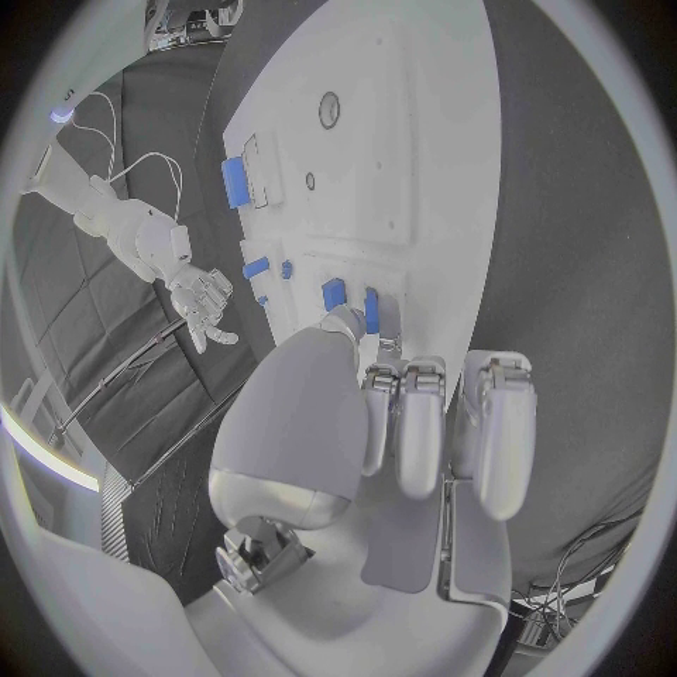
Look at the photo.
Measured from the camera, pixel (391, 134) is 0.084m away.
Of pixel (344, 175) and pixel (470, 182), the lower depth value goes to pixel (470, 182).
From the viewpoint of this photo, pixel (509, 347) is 0.094m away.
